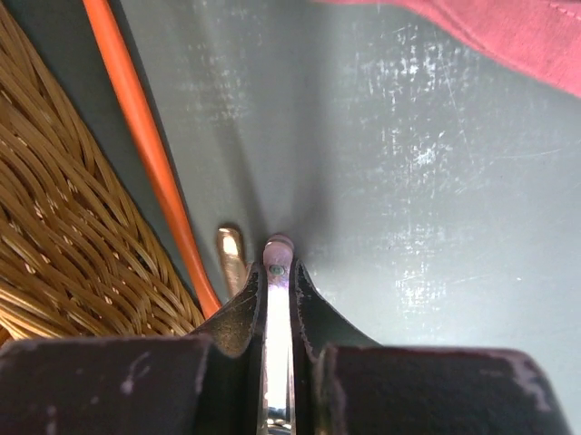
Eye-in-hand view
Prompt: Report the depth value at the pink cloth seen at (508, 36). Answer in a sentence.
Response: The pink cloth seen at (508, 36) sits about 8.9 cm away.

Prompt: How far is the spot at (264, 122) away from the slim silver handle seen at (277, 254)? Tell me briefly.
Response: roughly 5.1 cm

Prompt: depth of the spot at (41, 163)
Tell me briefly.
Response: 9.8 cm from the camera.

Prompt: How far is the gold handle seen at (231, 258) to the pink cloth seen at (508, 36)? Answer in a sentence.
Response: I get 11.8 cm.

